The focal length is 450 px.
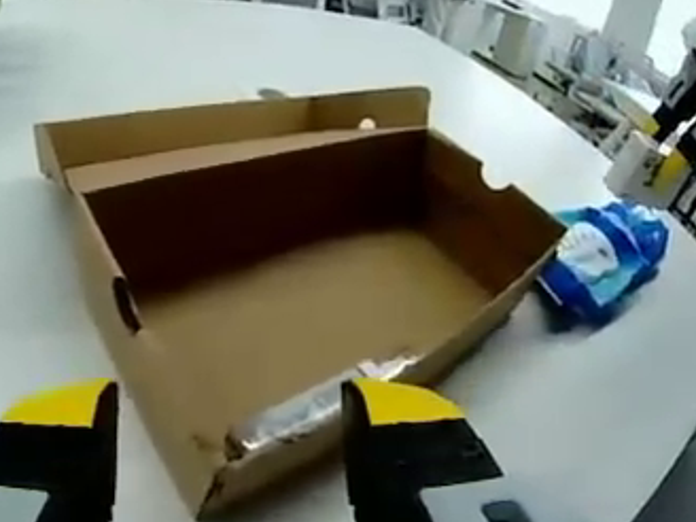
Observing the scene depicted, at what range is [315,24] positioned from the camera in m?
0.919

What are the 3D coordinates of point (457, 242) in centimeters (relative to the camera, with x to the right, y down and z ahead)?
(9.7, -1.3, 38.8)

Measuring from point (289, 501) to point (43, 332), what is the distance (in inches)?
6.73

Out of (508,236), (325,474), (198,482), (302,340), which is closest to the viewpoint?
(198,482)

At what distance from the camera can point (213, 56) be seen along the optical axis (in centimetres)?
60.6

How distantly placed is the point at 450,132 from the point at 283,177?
1.350 feet

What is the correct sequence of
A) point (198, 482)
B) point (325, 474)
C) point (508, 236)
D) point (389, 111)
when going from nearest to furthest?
point (198, 482) < point (325, 474) < point (508, 236) < point (389, 111)

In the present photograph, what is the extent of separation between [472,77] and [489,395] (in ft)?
2.704

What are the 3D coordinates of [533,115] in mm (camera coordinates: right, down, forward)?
(405, -280, 854)

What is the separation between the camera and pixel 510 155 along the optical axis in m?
0.628

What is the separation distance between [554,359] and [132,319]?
1.050ft

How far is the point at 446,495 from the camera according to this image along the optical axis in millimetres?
70

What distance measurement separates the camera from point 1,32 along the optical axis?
50.2 cm

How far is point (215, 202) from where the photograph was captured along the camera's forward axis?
10.33 inches

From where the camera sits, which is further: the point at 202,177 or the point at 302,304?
the point at 302,304

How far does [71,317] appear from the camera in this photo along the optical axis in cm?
23.4

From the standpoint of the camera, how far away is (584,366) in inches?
13.61

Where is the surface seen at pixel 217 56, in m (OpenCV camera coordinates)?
(-0.191, -0.312, 0.610)

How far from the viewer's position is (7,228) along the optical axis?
259 millimetres

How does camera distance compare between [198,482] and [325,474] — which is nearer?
[198,482]

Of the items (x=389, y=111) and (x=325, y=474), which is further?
(x=389, y=111)

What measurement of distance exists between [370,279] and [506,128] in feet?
1.687

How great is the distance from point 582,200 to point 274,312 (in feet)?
1.699
